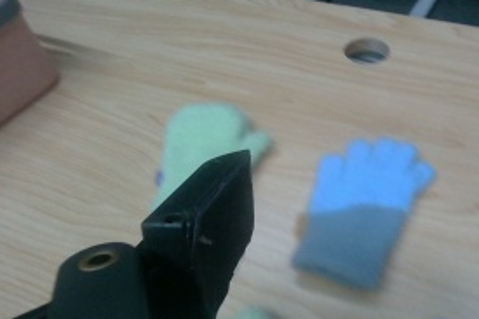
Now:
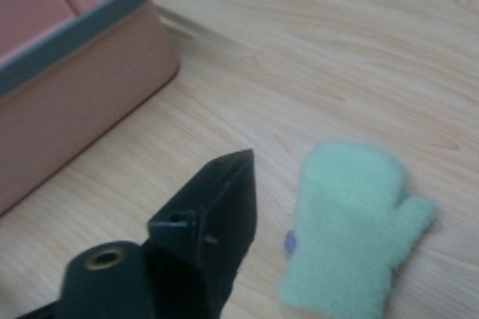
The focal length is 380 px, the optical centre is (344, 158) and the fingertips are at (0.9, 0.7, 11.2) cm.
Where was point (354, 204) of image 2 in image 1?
[206, 142]
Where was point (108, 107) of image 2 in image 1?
out of view
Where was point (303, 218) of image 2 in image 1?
[167, 159]
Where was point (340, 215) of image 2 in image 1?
[196, 152]
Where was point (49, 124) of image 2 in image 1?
out of view
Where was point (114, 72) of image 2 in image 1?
out of view
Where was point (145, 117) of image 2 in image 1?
[29, 118]
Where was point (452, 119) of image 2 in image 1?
[288, 84]
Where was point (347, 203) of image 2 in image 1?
[200, 143]
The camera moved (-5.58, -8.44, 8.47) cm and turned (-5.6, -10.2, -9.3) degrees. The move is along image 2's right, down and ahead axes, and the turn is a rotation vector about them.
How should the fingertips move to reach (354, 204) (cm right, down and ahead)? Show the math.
Same point in image 1: (206, 142)
Lens distortion: small
Without the rotation = (206, 142) rotated by (5.6, 10.2, 9.3) degrees = (284, 90)
Shift in y = 90 − 204 = -114 px
Pixels from centre = 90 − 158 = -68 px
Depth = (focal length × move down − pixels from centre × move ahead) / shift = (380 × (-8.44) − (-68) × 8.47) / (-114) = (-3207.2 − (-575.96)) / (-114) = -2631.24 / (-114) = 23.1 cm
Right of the camera = (x − centre x) × depth / focal length = (354 − 344) × 23.1 / 380 = 0.6 cm
Down from the camera = (y − centre y) × depth / focal length = (204 − 158) × 23.1 / 380 = 2.8 cm
From the fingertips = (right, down, depth) − fingertips = (0.6, 2.8, 23.1) − (0.9, 0.7, 11.2) = (-0.3, 2.1, 11.9) cm
If I closed now, would that point be between the fingertips? no
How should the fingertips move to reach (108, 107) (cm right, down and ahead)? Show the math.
Same point in image 1: out of view, so can't triangulate
Depth ≈ 29.5 cm
Right of the camera = (x − centre x) × depth / focal length = (108 − 344) × 29.5 / 380 = -18.3 cm
Down from the camera = (y − centre y) × depth / focal length = (107 − 158) × 29.5 / 380 = -4.0 cm
From the fingertips = (right, down, depth) − fingertips = (-18.3, -4.0, 29.5) − (0.9, 0.7, 11.2) = (-19.2, -4.7, 18.3) cm
If I closed now, would that point be between the fingertips? no
